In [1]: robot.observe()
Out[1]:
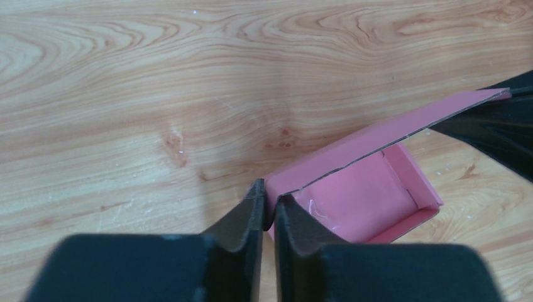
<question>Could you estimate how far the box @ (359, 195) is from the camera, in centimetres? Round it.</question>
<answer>23</answer>
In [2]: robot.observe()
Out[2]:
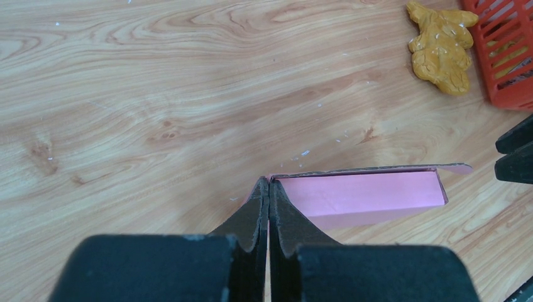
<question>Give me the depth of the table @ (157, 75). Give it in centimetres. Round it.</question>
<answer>24</answer>
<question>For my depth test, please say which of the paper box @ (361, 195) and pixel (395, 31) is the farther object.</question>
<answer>pixel (395, 31)</answer>
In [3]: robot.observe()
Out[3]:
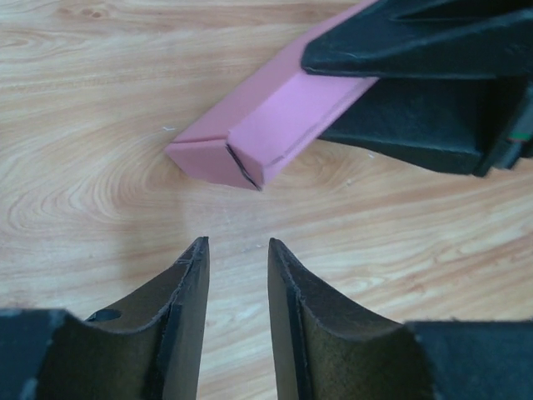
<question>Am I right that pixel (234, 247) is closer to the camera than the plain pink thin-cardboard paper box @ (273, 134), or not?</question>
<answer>Nope</answer>
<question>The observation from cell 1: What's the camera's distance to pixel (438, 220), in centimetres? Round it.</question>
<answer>26</answer>
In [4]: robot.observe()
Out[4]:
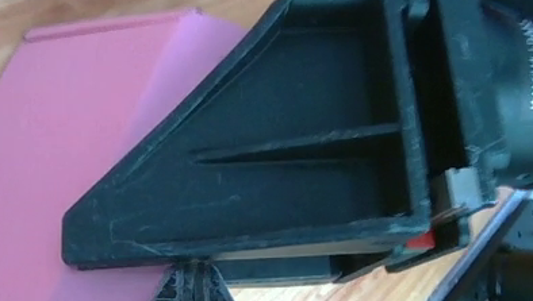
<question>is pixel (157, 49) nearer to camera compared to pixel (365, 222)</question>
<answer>Nope</answer>
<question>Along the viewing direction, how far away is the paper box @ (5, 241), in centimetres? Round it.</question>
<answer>15</answer>
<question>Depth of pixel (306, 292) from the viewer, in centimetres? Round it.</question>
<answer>33</answer>
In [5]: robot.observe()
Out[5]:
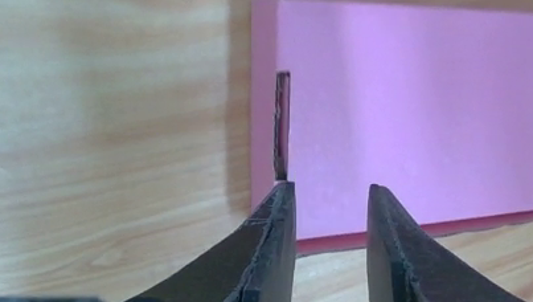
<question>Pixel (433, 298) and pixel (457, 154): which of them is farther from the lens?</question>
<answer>pixel (457, 154)</answer>
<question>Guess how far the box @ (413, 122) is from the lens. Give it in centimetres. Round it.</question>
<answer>19</answer>
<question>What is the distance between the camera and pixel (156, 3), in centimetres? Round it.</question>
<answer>18</answer>
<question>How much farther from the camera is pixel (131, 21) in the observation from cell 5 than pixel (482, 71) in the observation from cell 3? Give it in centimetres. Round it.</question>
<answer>6</answer>
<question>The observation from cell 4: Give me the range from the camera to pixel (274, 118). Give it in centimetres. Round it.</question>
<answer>14</answer>
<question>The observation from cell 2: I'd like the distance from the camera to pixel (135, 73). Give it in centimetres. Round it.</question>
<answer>24</answer>
